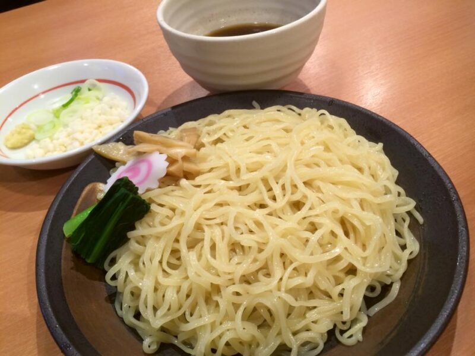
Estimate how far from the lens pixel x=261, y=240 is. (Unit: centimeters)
Somewhere near 33.3 cm.
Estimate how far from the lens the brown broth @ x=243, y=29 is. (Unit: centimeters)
Somewhere near 45.2 cm.
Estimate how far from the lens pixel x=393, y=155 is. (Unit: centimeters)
Somewhere near 37.0 cm.
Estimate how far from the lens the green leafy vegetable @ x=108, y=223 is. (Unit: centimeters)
Somewhere near 34.2 cm.
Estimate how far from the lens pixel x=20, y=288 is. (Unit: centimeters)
Somewhere near 36.7 cm.
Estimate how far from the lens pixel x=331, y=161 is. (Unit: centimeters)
Somewhere near 36.3 cm.
